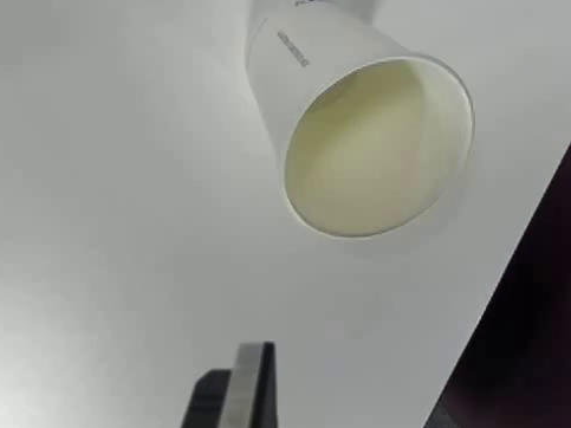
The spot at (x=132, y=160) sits 375 mm from the camera.
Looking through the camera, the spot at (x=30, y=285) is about 395 mm away.
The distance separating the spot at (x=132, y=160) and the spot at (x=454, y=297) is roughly 226 mm.
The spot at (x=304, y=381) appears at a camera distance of 496 mm.
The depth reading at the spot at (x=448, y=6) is 379 mm.
